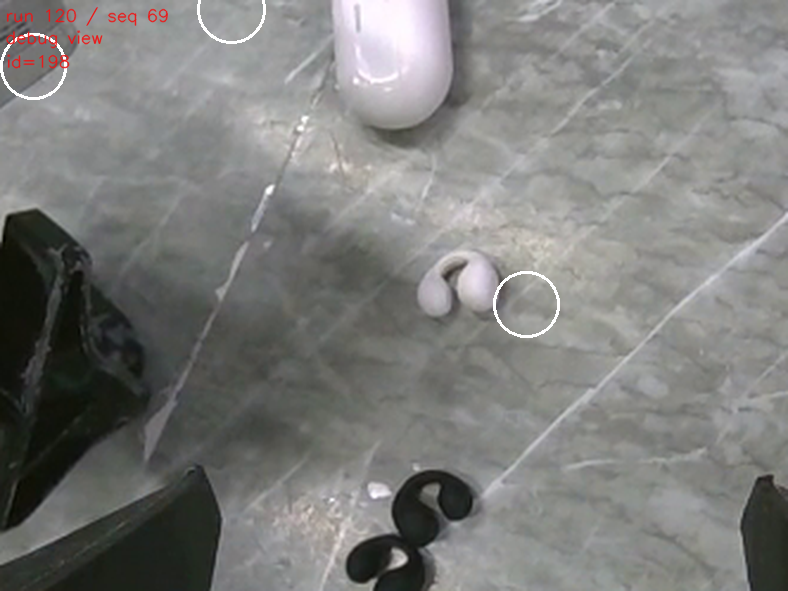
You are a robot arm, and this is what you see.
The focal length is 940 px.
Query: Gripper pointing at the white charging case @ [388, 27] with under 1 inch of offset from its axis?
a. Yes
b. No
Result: b
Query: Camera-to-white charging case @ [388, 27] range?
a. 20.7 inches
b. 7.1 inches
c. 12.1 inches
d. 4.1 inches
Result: c
